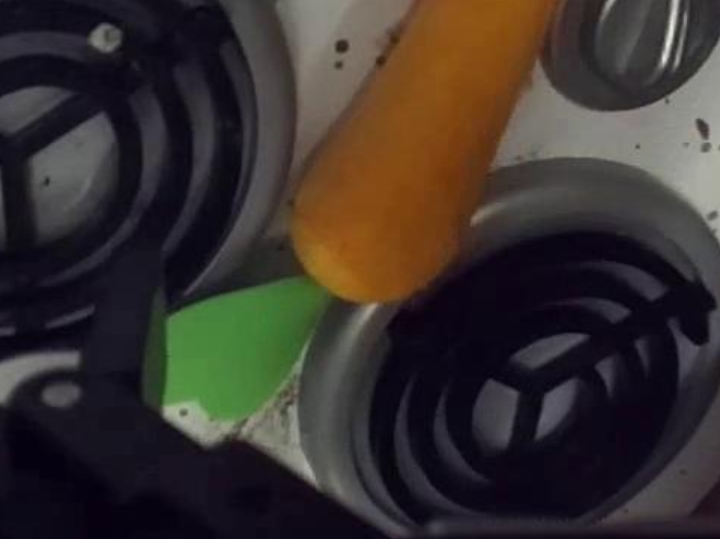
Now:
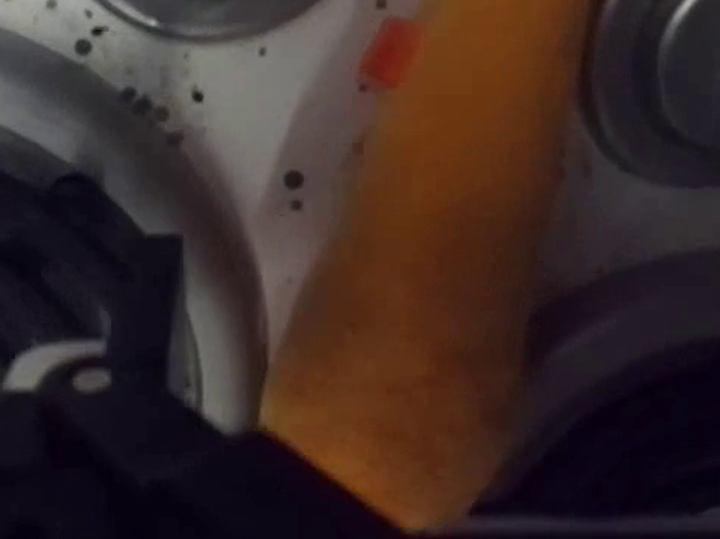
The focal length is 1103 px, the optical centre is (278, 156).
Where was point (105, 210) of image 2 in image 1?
[227, 36]
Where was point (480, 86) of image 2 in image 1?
[499, 2]
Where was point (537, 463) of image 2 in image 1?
[455, 280]
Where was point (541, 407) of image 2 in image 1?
[467, 241]
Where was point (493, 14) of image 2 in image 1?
out of view
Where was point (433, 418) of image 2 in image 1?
[424, 216]
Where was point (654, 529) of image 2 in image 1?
on the gripper
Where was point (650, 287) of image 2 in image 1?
[552, 174]
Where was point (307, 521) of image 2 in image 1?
on the gripper
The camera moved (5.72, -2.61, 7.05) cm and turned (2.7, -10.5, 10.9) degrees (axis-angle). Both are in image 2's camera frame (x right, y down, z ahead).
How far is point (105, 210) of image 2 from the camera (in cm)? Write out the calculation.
Same point in image 1: (227, 36)
Lens distortion: small
Without the rotation = (227, 36) rotated by (-2.7, 10.5, -10.9) degrees = (412, 80)
Disparity in x = 412 − 105 = 307 px
Pixels from centre = 412 − 278 = 134 px
Depth = (focal length × move right − pixels from centre × move ahead) ÷ disparity = (1103 × 5.72 − 134 × 7.05) ÷ 307 = (6309.16 − 944.7) ÷ 307 = 5364.46 ÷ 307 = 17.5 cm
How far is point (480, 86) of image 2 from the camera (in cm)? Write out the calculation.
Same point in image 1: (499, 2)
Lens distortion: small
Without the rotation = (499, 2) rotated by (-2.7, 10.5, -10.9) degrees = (686, -13)
Disparity in x = 686 − 480 = 206 px
Pixels from centre = 686 − 278 = 408 px
Depth = (focal length × move right − pixels from centre × move ahead) ÷ disparity = (1103 × 5.72 − 408 × 7.05) ÷ 206 = (6309.16 − 2876.4) ÷ 206 = 3432.76 ÷ 206 = 16.7 cm
